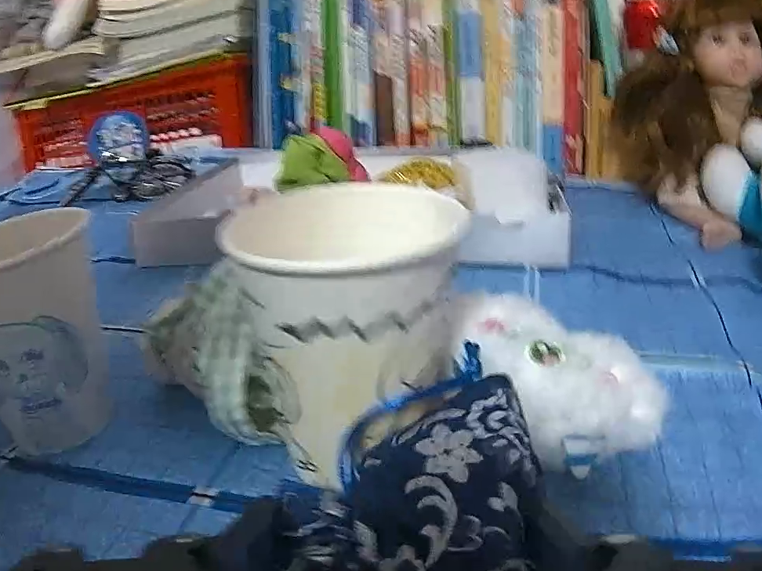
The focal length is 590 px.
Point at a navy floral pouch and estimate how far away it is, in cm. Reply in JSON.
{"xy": [420, 551], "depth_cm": 11.9}
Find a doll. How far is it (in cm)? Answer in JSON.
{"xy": [721, 66], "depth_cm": 39.3}
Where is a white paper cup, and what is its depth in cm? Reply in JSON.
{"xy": [16, 282], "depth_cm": 17.7}
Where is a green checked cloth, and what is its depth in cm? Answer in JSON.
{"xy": [198, 342], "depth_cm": 21.1}
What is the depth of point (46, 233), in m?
0.223
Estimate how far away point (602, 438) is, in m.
0.178
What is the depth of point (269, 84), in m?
0.582
